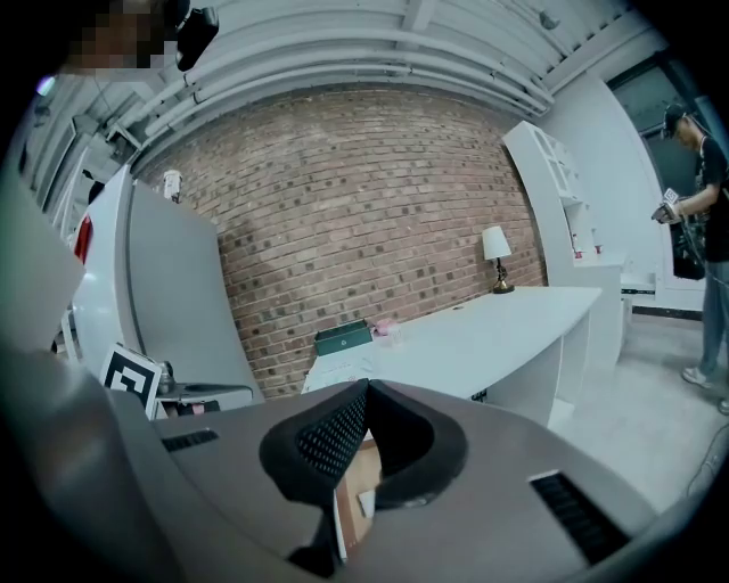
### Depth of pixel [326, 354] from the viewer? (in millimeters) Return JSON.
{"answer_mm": 724}

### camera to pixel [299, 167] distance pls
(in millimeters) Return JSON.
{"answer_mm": 810}

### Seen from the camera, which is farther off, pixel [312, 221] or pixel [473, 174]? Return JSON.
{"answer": "pixel [473, 174]"}

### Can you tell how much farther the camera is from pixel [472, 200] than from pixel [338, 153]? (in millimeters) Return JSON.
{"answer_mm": 131}

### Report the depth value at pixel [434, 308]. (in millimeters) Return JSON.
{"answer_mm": 950}

